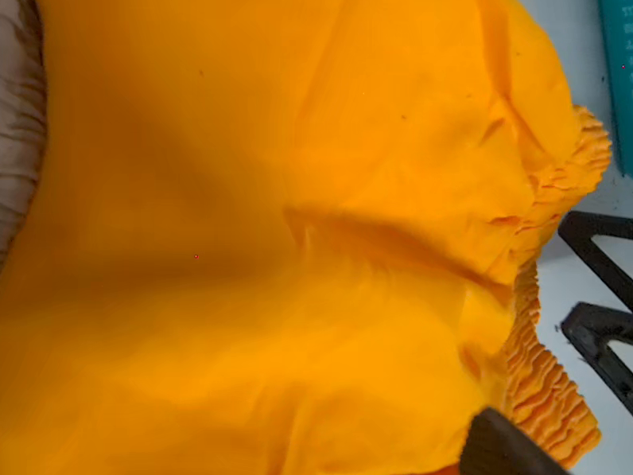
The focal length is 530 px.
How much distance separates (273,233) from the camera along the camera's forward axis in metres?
0.140

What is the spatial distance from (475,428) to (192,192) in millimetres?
73

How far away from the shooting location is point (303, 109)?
0.466ft

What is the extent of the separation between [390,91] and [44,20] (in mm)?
97

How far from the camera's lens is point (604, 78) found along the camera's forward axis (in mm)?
418

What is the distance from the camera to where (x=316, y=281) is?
146 millimetres

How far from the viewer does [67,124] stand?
122mm

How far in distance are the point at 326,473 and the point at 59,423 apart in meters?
0.075

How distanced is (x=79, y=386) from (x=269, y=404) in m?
0.050

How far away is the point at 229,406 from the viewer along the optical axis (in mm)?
142

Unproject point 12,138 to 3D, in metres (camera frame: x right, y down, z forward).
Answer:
(-0.070, -0.021, 0.112)

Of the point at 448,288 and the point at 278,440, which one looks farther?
the point at 448,288

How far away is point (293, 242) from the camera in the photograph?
143 mm

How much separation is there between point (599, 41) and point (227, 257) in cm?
37.5

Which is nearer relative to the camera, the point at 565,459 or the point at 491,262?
the point at 491,262

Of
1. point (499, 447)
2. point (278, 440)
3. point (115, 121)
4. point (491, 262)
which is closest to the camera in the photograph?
point (499, 447)

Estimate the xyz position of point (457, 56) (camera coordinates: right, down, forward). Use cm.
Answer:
(4.2, -5.3, 17.1)

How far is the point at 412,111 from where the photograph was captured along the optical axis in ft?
0.543

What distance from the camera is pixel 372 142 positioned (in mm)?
159

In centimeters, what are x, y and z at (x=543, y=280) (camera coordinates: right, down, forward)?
(13.1, 1.9, 37.0)

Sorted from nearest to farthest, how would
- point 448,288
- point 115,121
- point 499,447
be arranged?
point 499,447
point 115,121
point 448,288

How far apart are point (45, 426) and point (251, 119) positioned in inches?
3.23

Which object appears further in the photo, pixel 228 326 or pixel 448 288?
pixel 448 288
